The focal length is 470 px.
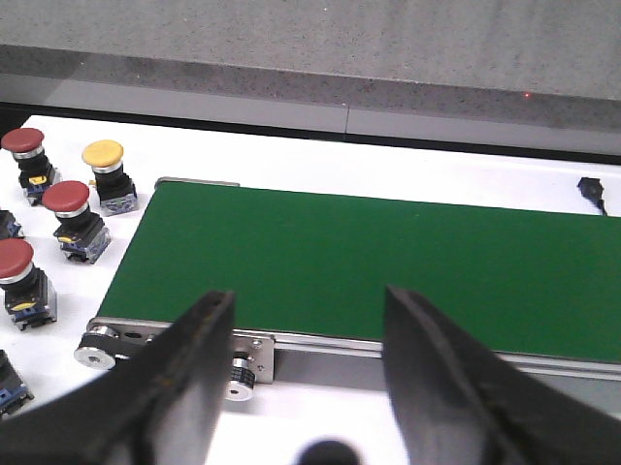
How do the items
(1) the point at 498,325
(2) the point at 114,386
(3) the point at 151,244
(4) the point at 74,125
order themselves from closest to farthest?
(2) the point at 114,386 → (1) the point at 498,325 → (3) the point at 151,244 → (4) the point at 74,125

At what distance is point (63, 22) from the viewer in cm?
60.9

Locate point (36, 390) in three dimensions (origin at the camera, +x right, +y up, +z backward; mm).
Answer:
(-212, -139, -370)

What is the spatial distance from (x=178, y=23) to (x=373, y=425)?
1.747ft

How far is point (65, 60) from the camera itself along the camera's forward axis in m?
0.573

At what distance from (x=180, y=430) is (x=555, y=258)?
385 mm

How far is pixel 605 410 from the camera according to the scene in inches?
14.94

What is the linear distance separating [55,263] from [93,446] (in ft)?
1.502

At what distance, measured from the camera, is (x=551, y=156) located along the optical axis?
0.609 metres

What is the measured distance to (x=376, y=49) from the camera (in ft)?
1.968

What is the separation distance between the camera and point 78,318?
417 mm

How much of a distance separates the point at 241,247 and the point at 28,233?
24.6cm

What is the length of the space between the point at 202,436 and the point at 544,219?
0.407 meters

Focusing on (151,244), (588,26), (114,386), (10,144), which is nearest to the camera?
(114,386)

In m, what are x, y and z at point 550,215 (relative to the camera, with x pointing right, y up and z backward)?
(0.215, -0.004, -0.431)

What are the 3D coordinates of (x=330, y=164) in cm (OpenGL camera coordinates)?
(2.3, 5.8, -58.5)

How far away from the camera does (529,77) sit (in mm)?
563

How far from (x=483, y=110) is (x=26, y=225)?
51.8 centimetres

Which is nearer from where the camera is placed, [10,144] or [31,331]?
[31,331]

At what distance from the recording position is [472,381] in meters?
0.077

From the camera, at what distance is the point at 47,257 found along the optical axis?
464mm

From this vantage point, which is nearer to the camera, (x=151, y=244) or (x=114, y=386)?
(x=114, y=386)

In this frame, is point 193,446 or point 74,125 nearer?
point 193,446
